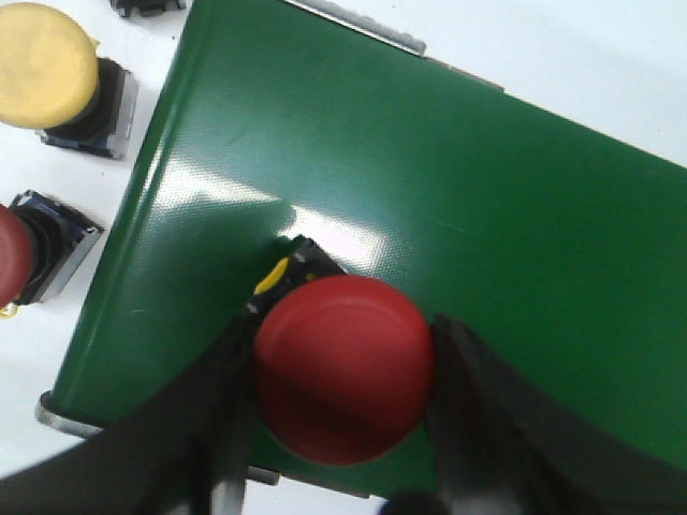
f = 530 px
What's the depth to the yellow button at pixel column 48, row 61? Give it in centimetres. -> The camera is 15.8 cm from the yellow button at pixel column 48, row 61.
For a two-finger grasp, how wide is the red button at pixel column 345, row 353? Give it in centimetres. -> Approximately 3.9 cm.
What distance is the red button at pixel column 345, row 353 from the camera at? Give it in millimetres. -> 112 mm.
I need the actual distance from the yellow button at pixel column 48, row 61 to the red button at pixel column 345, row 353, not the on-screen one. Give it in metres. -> It's about 0.126 m.
